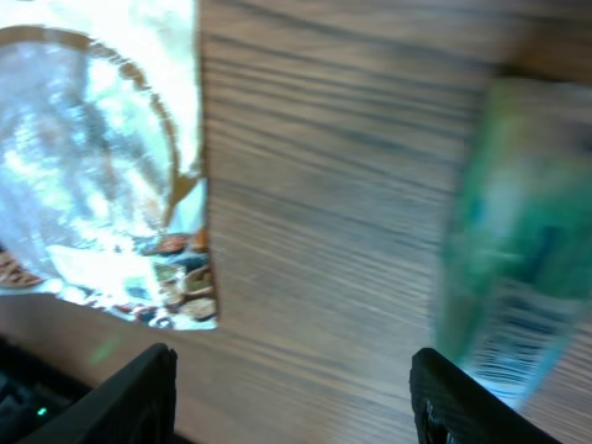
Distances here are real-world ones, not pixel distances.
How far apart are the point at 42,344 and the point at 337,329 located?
34.8 cm

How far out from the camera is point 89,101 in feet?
0.481

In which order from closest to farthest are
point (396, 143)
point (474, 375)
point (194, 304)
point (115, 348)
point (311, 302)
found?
1. point (474, 375)
2. point (396, 143)
3. point (311, 302)
4. point (194, 304)
5. point (115, 348)

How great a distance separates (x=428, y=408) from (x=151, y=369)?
0.058 meters

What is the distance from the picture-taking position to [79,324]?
330mm

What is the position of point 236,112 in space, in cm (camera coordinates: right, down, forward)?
(-2.2, -4.1, 15.0)

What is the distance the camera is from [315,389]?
228 millimetres

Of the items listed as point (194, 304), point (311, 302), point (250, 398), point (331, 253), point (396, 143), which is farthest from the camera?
point (250, 398)

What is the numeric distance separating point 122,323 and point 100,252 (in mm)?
127

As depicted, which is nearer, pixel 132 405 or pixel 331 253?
pixel 132 405

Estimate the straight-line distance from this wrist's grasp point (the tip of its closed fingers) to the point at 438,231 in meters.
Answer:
0.073

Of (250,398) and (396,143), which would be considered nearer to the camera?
(396,143)

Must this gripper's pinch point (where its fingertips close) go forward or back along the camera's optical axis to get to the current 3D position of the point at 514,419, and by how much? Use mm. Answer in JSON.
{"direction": "back", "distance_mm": 34}

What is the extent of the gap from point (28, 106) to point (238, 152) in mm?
80

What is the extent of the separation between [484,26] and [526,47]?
1.2 cm

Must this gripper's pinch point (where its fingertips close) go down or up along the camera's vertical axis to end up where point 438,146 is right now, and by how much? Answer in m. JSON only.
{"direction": "up", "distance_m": 0.058}

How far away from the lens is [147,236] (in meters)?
0.180

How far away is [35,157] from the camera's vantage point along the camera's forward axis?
16.4cm

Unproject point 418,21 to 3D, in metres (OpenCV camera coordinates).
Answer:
(0.033, -0.055, 0.108)

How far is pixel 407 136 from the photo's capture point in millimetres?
127

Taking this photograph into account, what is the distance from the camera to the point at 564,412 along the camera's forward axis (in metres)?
0.160

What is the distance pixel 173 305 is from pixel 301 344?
70mm

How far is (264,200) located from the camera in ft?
0.550

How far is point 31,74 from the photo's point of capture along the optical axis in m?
0.142

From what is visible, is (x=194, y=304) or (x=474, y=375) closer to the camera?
(x=474, y=375)

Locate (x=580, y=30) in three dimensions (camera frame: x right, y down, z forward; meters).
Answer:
(0.068, -0.046, 0.094)

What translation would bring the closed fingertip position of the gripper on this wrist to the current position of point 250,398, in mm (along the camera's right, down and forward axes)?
(-31, 83, 172)
